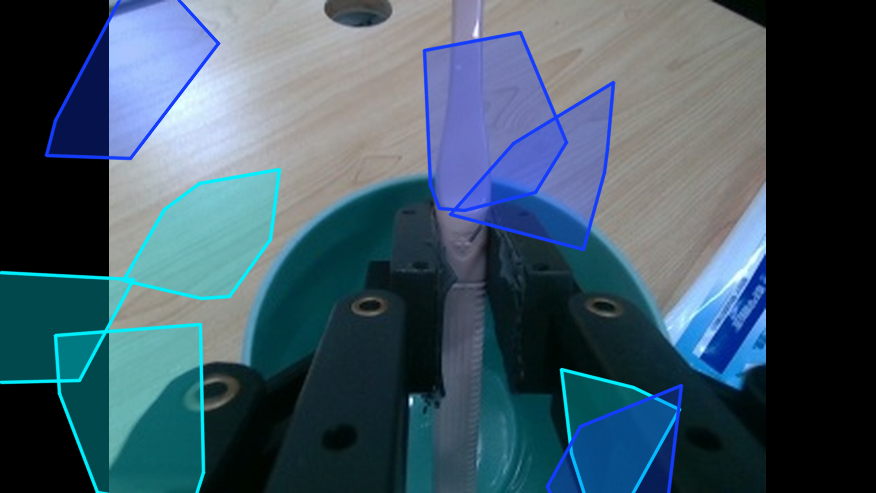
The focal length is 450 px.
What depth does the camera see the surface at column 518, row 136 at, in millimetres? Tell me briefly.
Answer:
About 267 millimeters.
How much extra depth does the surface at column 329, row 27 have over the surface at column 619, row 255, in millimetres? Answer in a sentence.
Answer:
The gap is 202 millimeters.
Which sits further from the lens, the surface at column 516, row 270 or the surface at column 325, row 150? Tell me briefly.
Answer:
Probably the surface at column 325, row 150.
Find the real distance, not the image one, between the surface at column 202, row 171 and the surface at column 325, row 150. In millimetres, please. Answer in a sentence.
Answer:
I'd say 65 millimeters.
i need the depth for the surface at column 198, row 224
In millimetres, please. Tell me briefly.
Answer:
Estimated at 215 millimeters.
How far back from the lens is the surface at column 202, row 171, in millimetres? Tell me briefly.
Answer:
Roughly 232 millimeters from the viewpoint.
